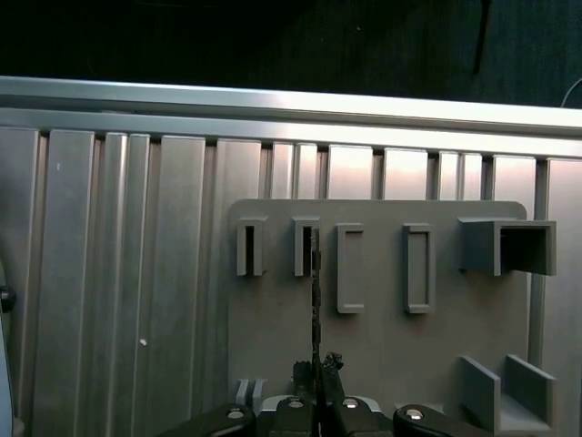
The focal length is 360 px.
- If x were measured rightward from the left edge, which of the narrow grey slotted block at 419,241 and the image centre would have the higher x, the centre or the object?
- the object
- Pulling the narrow grey slotted block at 419,241 toward the side edge of the photo it's closest to: left or right?
- right
